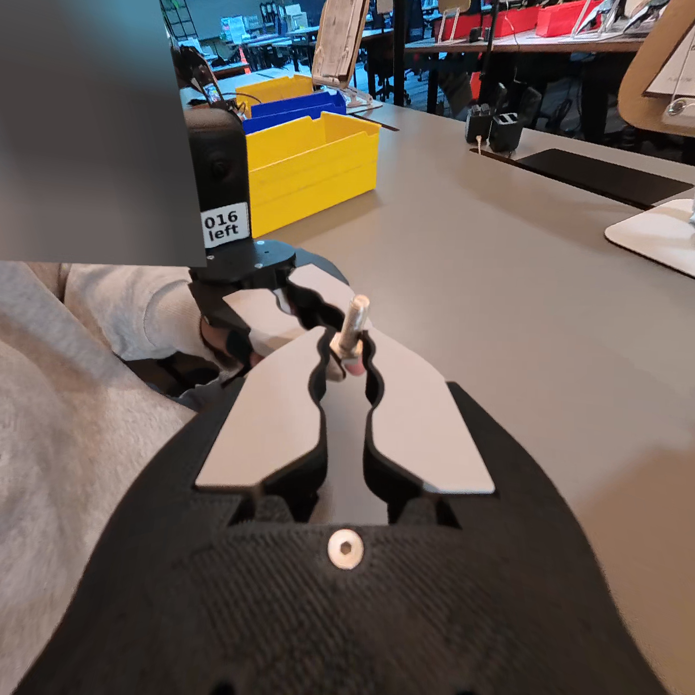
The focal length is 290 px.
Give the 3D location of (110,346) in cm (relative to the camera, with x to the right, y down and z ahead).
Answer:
(-25.2, -0.1, 30.9)

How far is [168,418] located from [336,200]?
1.469ft

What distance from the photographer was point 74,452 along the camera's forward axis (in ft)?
0.700

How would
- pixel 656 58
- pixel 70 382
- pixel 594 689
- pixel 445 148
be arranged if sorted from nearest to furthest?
pixel 594 689 < pixel 70 382 < pixel 656 58 < pixel 445 148

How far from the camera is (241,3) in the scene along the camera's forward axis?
456.1 cm

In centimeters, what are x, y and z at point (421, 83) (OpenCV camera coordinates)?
(120.4, -432.2, 476.6)

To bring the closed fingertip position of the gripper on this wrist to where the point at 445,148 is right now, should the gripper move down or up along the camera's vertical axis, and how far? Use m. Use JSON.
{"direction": "up", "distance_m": 0.455}

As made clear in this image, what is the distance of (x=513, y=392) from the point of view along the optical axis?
258 mm

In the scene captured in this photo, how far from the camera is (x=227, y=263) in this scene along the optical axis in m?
0.205

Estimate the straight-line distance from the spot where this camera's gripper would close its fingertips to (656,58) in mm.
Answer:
433

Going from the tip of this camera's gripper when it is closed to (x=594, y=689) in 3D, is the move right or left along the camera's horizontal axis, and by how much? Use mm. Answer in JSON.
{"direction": "right", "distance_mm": 32}

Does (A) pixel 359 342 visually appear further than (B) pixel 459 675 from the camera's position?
Yes

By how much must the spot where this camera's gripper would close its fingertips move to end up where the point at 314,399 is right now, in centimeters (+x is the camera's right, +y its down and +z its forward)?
(-1.0, 2.3, -5.3)

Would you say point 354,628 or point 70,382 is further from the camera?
point 70,382

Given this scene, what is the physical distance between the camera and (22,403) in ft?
0.627

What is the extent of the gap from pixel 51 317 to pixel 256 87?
50.01 inches

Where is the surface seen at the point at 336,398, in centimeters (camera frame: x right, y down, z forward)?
(-1.1, 4.9, 27.9)

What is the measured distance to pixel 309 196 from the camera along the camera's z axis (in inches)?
19.56

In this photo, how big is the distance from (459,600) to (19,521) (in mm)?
238

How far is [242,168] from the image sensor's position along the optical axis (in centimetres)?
18.8

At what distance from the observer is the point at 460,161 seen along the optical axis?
62.2 cm

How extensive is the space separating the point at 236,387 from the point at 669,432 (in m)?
0.310

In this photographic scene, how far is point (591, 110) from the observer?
1.622 metres

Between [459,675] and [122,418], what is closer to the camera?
[459,675]

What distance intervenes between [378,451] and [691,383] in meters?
0.326

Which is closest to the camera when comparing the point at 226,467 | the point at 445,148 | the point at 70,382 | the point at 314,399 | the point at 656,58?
the point at 226,467

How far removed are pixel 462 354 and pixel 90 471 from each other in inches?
12.82
